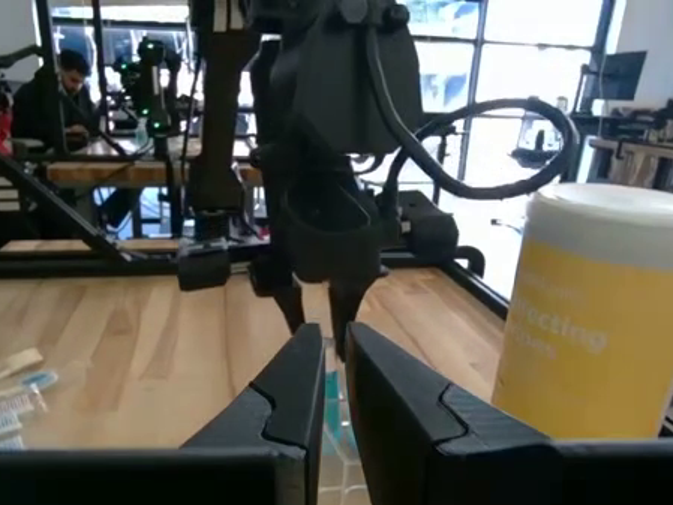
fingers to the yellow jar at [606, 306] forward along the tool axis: 15.0 centimeters
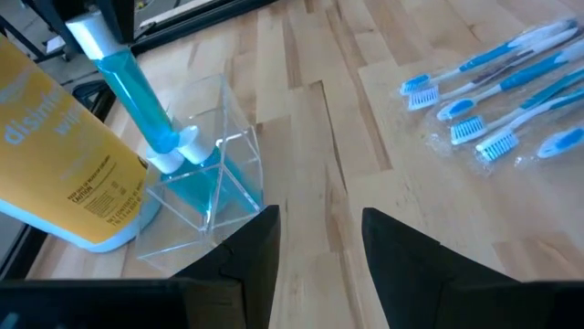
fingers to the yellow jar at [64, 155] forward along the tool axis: 12.3 centimeters
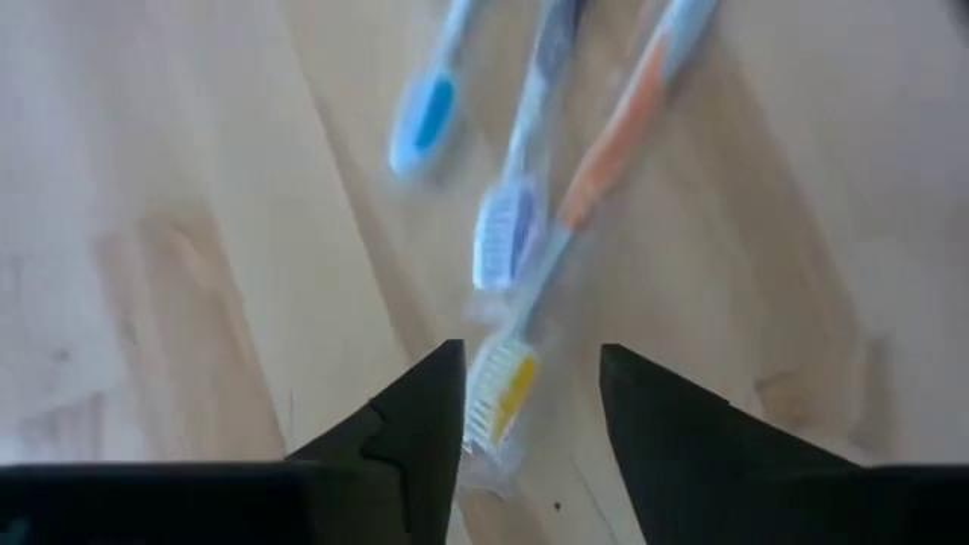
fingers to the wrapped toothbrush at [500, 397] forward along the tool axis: 3.8 centimeters
